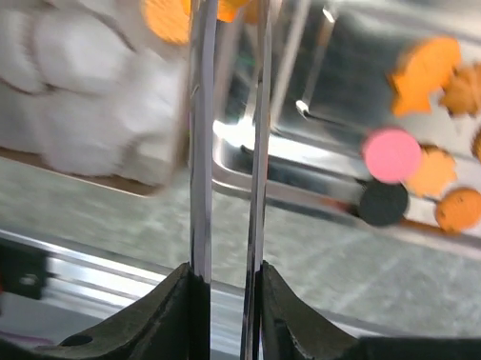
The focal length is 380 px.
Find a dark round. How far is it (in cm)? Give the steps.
Location: (383, 202)
Endpoints: (360, 201), (407, 208)
Apparent span = √((407 - 360)² + (208 - 201)²) = 48 px
Actual span ≈ 4.2 cm
Depth = focal length × actual span / apparent span = 380 × 4.2 / 48 = 33.2 cm
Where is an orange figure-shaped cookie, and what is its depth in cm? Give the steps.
Location: (426, 67)
Endpoints: (400, 61), (441, 86)
Apparent span = √((441 - 400)² + (86 - 61)²) = 48 px
Actual span ≈ 3.7 cm
Depth = focal length × actual span / apparent span = 380 × 3.7 / 48 = 29.3 cm
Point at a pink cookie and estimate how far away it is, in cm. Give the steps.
Location: (391, 154)
Endpoints: (370, 134), (411, 175)
Apparent span = √((411 - 370)² + (175 - 134)²) = 58 px
Actual span ≈ 4.8 cm
Depth = focal length × actual span / apparent span = 380 × 4.8 / 58 = 31.4 cm
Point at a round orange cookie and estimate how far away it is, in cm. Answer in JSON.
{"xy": [462, 209], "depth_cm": 33.8}
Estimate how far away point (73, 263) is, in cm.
42.6
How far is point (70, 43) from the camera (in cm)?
29.8
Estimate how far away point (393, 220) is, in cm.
33.7
